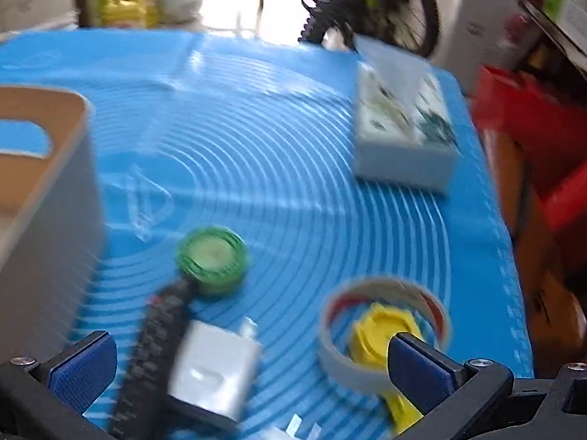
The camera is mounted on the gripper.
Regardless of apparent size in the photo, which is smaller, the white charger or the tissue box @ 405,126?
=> the white charger
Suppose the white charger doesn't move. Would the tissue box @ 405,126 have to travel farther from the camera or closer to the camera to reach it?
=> closer
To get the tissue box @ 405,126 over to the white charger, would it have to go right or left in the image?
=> left
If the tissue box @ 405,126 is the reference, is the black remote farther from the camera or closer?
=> closer
